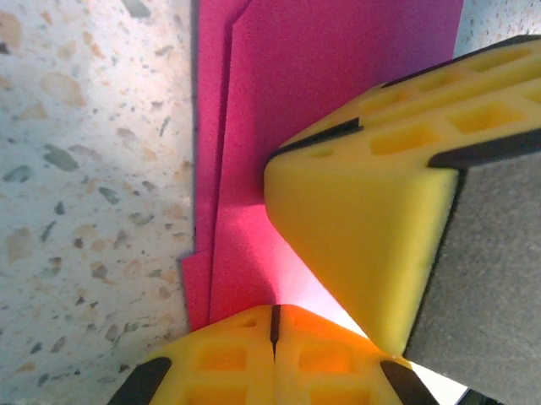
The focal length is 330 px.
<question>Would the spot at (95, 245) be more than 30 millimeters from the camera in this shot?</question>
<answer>yes</answer>
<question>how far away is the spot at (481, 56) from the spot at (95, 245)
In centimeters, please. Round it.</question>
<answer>About 9 centimeters.</answer>
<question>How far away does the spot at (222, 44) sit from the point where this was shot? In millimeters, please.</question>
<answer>It's roughly 61 millimeters from the lens.</answer>
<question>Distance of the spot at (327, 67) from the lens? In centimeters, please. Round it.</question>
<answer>8 centimeters.</answer>
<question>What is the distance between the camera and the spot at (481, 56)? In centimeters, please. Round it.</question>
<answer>Close to 7 centimeters.</answer>
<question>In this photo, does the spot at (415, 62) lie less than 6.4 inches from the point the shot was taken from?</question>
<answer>yes</answer>
